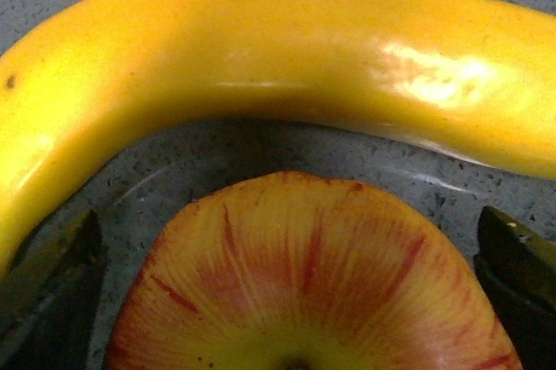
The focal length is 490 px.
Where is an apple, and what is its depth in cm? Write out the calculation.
Location: (310, 301)
Edge pixels: (135, 284), (479, 284)
Apparent size = 479 - 135 = 344 px
Real size: about 5.3 cm
Distance = focal length * real size / apparent size = 490 * 5.3 / 344 = 7.5 cm
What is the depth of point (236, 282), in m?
0.070
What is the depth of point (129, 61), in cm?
11.5
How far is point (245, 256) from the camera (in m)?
0.071
